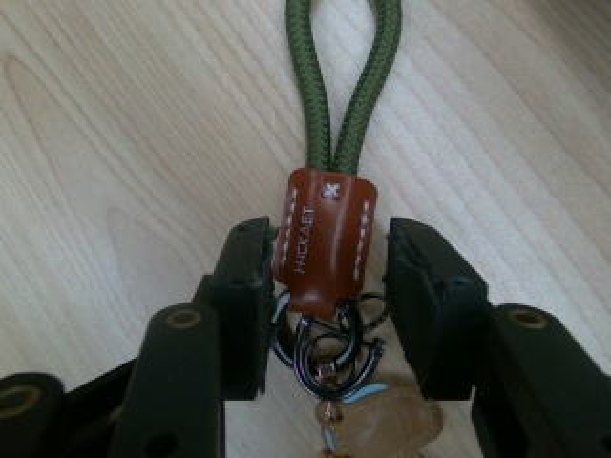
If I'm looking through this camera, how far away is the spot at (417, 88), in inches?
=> It's about 4.7 inches away.
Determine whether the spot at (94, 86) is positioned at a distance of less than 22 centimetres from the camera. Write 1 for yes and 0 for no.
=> 1
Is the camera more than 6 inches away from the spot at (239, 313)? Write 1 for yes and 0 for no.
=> 0
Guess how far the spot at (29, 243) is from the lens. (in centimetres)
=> The camera is 12.9 centimetres from the spot at (29, 243).
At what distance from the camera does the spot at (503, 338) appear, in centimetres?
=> Somewhere near 6.5 centimetres.
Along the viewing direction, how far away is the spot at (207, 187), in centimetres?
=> Around 12.5 centimetres.
